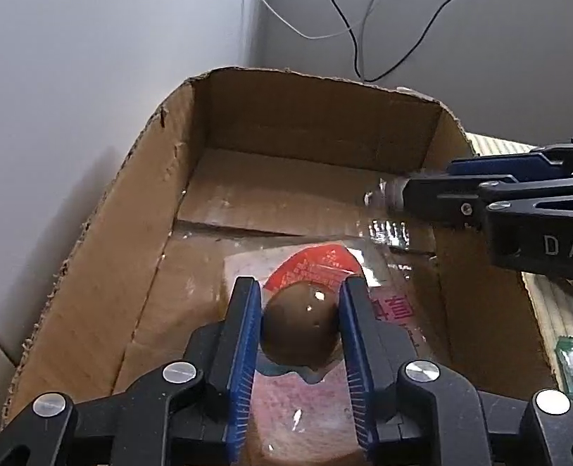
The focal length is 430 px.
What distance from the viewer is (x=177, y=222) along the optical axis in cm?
24.3

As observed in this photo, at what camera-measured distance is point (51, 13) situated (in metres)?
0.148

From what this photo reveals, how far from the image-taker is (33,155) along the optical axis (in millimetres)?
165

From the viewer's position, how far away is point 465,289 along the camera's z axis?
20.0 centimetres

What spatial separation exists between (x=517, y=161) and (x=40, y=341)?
19.8 cm

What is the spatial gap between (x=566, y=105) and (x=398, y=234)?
612mm

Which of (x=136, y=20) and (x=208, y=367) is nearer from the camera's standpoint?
(x=208, y=367)

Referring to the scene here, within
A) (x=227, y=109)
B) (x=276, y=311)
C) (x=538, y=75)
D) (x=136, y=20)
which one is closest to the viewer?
(x=276, y=311)

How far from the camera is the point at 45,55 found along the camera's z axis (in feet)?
0.507

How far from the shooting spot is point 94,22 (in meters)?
0.186

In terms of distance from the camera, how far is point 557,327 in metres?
0.216

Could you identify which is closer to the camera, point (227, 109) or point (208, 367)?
point (208, 367)

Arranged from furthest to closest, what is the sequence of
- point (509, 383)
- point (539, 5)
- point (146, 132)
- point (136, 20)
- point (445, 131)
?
point (539, 5), point (445, 131), point (136, 20), point (146, 132), point (509, 383)

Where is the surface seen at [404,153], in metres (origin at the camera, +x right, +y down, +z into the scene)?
(0.082, -0.054, 0.286)

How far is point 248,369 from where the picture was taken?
9.2 cm

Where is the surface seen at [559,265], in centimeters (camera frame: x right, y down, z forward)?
(7.0, 1.0, 9.5)

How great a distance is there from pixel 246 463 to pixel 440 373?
8.2cm

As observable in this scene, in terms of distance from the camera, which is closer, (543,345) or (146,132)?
(543,345)

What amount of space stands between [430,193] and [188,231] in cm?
13.5

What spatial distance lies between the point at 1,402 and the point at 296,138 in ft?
0.787

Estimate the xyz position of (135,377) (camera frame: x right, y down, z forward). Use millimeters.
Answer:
(-66, 65, 175)

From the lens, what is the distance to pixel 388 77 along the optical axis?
0.665m

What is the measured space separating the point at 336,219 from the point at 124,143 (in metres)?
0.143
